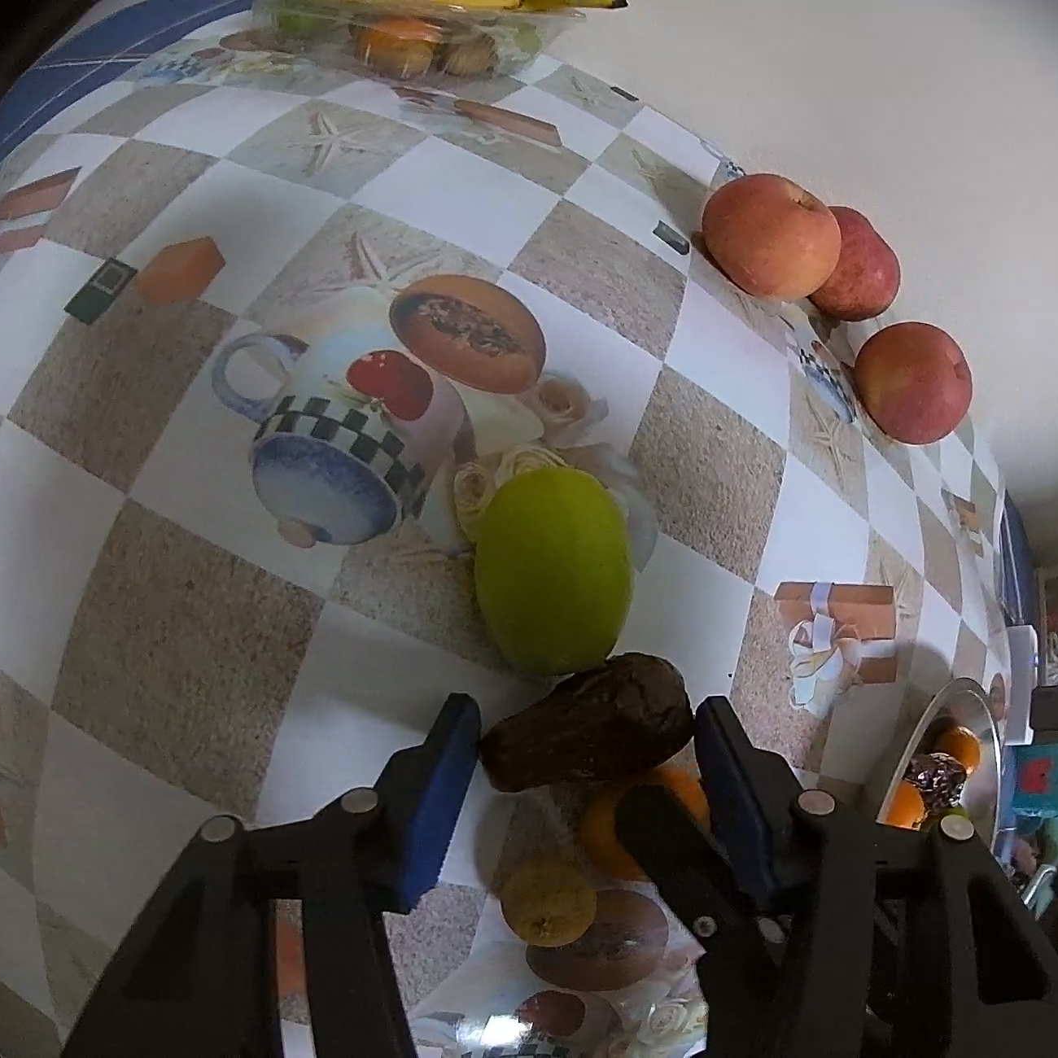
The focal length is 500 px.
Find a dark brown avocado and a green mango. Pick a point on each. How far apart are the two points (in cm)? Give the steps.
Dark brown avocado: at (590, 737), depth ~ 11.4 cm
Green mango: at (553, 570), depth ~ 10.8 cm
Difference in the image plane ~ 4.0 cm
Depth difference = 11.4 - 10.8 = 0.6 cm
Straight-line distance = sqrt(difference in the image plane**2 + depth difference**2) = sqrt(4.0**2 + 0.6**2) = 4.0 cm
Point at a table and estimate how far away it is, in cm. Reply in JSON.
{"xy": [167, 619], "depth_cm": 9.2}
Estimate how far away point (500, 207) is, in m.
0.155
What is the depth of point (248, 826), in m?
0.092
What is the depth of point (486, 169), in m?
0.156
